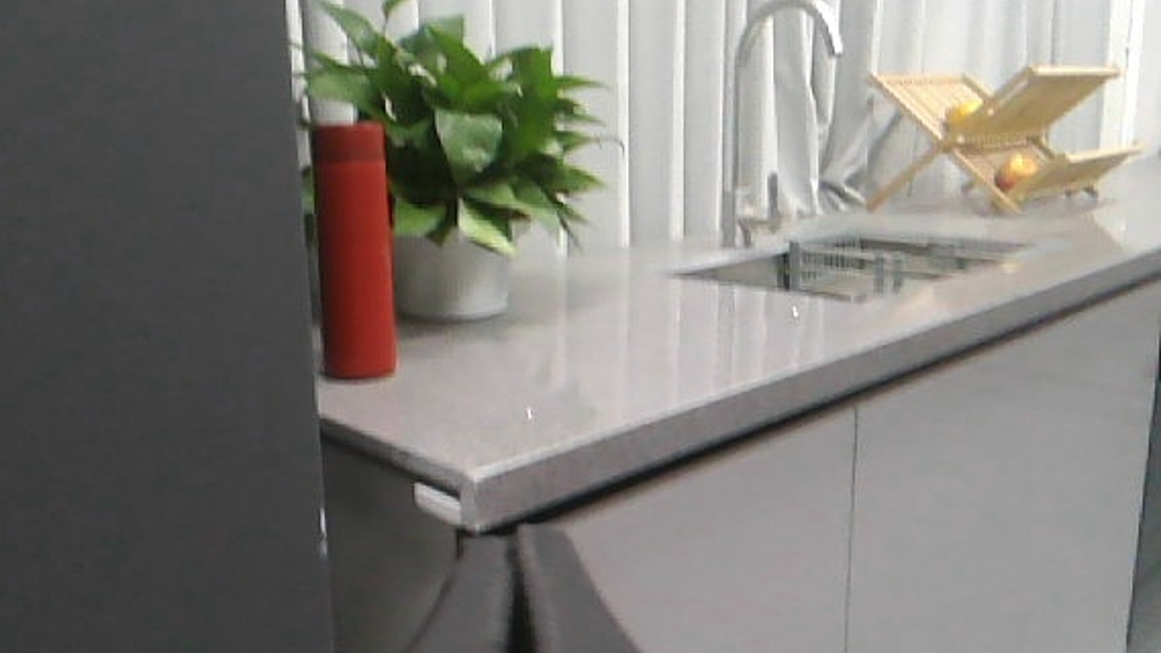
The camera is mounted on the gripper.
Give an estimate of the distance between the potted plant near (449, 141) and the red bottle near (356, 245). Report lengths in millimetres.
194 millimetres.
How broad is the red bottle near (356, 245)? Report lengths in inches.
2.7 inches.
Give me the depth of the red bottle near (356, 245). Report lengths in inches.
35.7 inches.
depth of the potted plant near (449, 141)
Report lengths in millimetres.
1041 millimetres.
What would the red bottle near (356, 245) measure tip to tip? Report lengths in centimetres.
23.6 centimetres.
